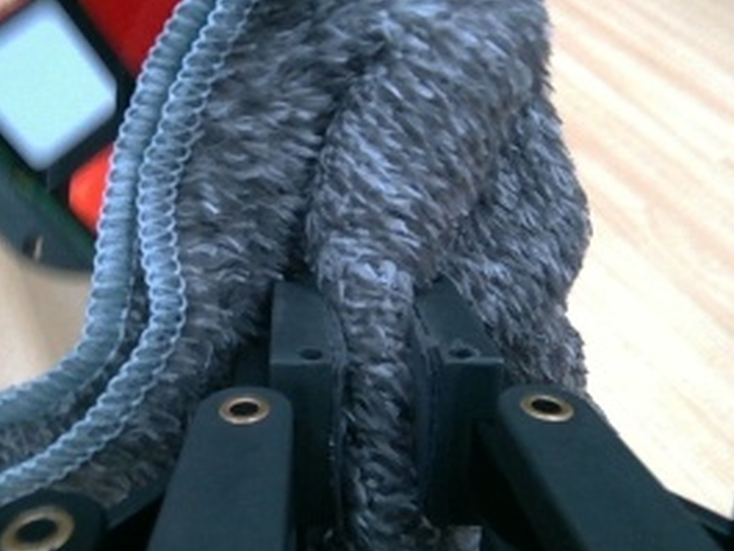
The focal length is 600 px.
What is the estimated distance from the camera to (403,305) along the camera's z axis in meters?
0.09

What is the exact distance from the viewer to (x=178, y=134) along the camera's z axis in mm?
84

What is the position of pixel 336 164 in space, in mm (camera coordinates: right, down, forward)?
(-5, -16, 89)

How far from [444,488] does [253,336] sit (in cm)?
3.4

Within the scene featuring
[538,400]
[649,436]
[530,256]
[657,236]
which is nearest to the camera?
[538,400]

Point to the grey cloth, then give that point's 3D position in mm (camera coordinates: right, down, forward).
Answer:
(386, 114), at (3, -24, 89)

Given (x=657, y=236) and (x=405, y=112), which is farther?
(x=657, y=236)

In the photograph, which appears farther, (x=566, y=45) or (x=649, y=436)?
(x=566, y=45)

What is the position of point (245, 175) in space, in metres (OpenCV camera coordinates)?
(-0.018, -0.015, 0.088)

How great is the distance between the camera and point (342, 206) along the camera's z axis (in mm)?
88

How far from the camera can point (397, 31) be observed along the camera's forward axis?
89mm

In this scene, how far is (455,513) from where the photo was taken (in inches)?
3.09

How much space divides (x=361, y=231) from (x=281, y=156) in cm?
1.7

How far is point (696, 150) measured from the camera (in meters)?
0.31

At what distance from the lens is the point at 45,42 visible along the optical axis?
0.10 meters

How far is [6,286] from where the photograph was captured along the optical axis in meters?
0.20

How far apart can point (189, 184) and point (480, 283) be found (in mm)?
47

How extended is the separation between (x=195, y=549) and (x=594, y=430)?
0.143ft
